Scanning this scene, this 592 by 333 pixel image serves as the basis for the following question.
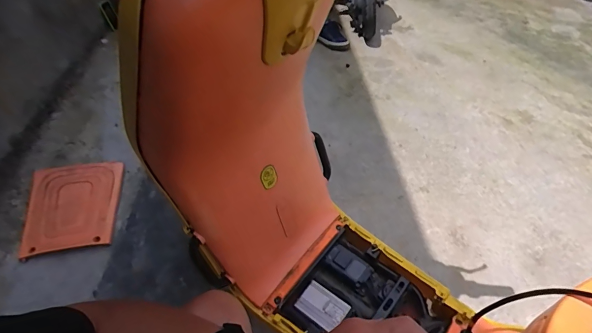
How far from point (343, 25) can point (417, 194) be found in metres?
1.15

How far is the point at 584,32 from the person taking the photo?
2.20 metres

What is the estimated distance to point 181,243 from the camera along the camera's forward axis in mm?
1070

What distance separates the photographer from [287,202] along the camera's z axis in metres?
0.70

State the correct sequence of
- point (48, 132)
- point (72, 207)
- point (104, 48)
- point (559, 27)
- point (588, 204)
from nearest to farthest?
point (72, 207), point (588, 204), point (48, 132), point (104, 48), point (559, 27)

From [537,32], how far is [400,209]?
1.78 m

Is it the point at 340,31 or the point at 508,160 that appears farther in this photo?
the point at 340,31

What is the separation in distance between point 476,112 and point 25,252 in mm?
1702

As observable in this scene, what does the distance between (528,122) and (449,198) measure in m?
0.63

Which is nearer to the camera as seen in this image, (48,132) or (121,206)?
(121,206)

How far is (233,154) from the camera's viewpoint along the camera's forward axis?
1.709 ft

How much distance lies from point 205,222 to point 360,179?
0.79 m

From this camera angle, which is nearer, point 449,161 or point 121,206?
point 121,206

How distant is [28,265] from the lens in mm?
987

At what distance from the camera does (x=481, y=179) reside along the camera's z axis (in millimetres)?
1312

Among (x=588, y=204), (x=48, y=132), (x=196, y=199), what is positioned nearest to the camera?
(x=196, y=199)

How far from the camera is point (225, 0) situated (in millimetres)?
307

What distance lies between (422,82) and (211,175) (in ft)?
4.83

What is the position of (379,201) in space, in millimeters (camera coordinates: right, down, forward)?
(281, 118, 1196)

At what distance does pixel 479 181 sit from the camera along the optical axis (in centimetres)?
130.6

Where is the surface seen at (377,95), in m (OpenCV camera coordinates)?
(0.372, -0.327, 1.642)

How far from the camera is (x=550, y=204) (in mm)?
1232

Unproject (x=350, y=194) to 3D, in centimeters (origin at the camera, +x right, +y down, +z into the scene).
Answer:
(18.6, 9.7, 122.1)
